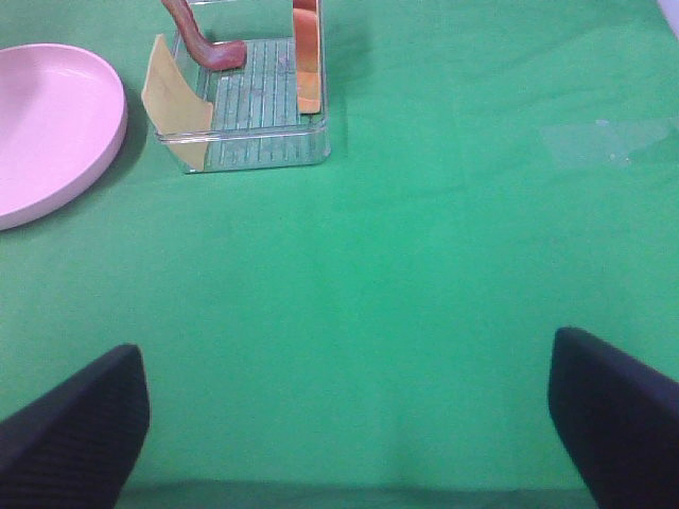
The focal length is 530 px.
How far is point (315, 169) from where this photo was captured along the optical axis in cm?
43.3

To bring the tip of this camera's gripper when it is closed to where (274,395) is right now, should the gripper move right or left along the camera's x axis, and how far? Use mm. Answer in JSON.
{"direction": "left", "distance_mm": 41}

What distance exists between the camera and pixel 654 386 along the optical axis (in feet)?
0.295

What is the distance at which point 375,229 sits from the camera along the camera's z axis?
395 mm

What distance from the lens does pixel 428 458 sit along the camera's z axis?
12.05 inches

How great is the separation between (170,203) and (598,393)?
374 millimetres

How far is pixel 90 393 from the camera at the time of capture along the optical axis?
96mm

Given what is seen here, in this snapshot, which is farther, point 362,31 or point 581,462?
point 362,31

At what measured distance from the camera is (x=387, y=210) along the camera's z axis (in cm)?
40.4

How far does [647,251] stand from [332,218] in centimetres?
22.2

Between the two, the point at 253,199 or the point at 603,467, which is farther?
the point at 253,199

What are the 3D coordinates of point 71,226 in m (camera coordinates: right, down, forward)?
(-0.208, -0.007, 0.415)

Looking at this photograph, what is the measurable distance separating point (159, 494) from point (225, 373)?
0.075 m

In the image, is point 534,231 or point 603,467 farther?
point 534,231

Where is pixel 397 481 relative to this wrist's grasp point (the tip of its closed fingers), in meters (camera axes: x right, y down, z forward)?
(0.032, 0.107, 0.180)

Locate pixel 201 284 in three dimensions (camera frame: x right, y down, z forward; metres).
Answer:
(-0.099, 0.035, 0.379)

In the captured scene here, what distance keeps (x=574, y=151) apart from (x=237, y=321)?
11.53 inches

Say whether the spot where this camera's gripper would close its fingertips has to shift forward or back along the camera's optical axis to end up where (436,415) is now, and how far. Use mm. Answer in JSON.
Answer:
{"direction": "forward", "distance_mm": 198}

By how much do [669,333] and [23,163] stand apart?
501 mm

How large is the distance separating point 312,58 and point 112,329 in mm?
252

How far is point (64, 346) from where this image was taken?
360 millimetres

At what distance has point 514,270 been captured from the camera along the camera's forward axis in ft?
1.210

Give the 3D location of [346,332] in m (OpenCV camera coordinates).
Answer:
(0.005, 0.064, 0.351)

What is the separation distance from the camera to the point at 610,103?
452mm

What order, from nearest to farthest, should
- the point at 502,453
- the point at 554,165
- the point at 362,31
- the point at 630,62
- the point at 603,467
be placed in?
the point at 603,467
the point at 502,453
the point at 554,165
the point at 630,62
the point at 362,31

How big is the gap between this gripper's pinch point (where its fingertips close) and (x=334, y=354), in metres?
0.228

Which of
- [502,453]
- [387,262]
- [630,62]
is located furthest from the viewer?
[630,62]
